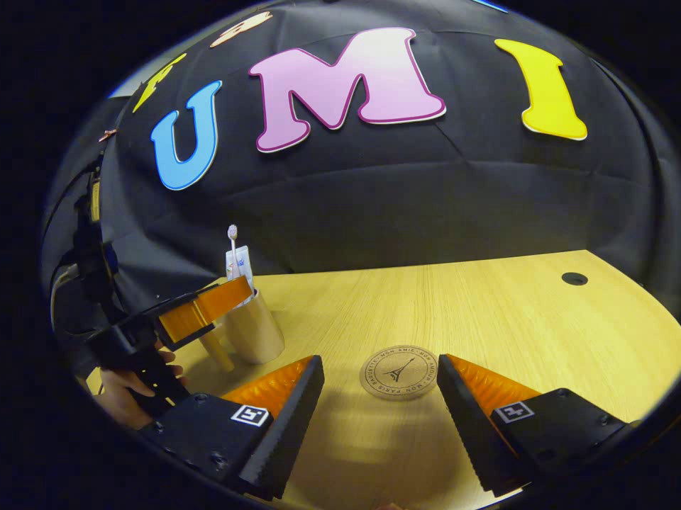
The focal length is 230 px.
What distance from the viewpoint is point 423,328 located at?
0.955 ft

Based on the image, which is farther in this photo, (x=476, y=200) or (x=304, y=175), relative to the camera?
(x=304, y=175)

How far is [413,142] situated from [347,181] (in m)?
0.149

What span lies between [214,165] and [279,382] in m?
0.548

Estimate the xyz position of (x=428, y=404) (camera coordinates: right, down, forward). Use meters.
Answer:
(0.080, 0.167, 0.166)

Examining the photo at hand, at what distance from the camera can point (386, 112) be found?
1.049 ft

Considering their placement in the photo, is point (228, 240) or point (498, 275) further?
point (228, 240)

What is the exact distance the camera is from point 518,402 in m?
0.052

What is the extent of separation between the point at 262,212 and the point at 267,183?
0.086 meters

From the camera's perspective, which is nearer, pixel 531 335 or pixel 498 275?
pixel 531 335

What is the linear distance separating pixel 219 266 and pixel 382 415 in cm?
69.4

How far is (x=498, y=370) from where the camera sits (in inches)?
6.78

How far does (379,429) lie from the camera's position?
0.151 m

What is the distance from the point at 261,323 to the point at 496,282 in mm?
400

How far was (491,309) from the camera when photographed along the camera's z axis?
28.0cm

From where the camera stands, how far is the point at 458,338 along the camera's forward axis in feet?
0.811

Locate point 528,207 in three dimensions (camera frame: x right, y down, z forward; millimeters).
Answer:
(367, -115, 332)

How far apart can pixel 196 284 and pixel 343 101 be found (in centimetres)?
80.5

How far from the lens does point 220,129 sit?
0.397 meters

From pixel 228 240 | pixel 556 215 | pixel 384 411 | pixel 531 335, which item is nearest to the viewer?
pixel 384 411

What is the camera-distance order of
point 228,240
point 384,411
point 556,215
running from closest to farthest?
point 384,411 → point 556,215 → point 228,240

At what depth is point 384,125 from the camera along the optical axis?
1.097 ft

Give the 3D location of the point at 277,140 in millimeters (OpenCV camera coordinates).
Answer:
(-135, -255, 389)
